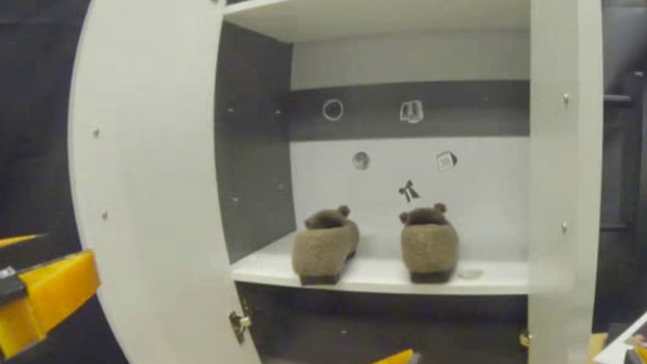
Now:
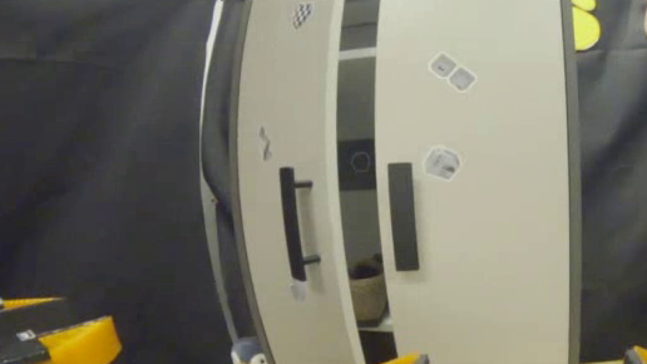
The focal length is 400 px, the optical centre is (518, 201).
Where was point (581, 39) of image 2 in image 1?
out of view
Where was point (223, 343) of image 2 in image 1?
hidden
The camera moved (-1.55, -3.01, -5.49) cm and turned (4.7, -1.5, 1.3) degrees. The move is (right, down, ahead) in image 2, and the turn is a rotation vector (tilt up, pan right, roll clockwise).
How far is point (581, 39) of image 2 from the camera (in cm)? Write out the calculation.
Same point in image 1: out of view, so can't triangulate
Estimated depth ≈ 109.1 cm
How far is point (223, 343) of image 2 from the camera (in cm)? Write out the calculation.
Same point in image 1: hidden, so can't triangulate
Estimated depth ≈ 102.6 cm
